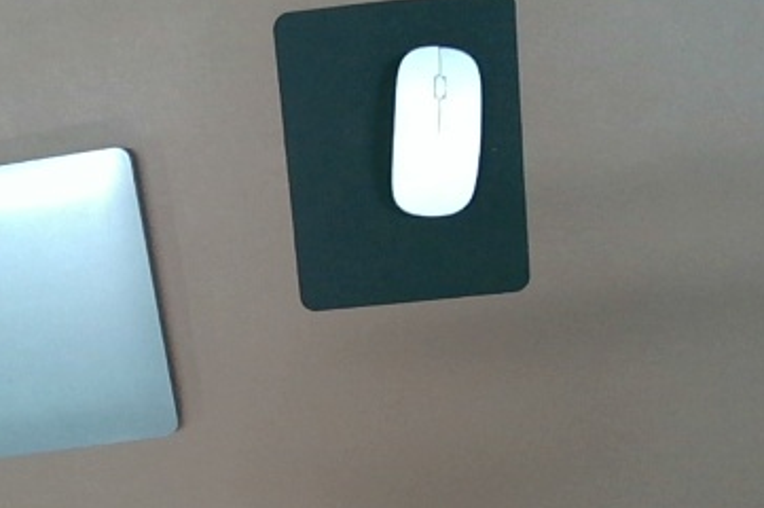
est. length of the white mouse at (434, 136): 11.2 cm
breadth of the white mouse at (434, 136): 5.8 cm
distance from camera to the white mouse at (434, 136): 54.4 cm
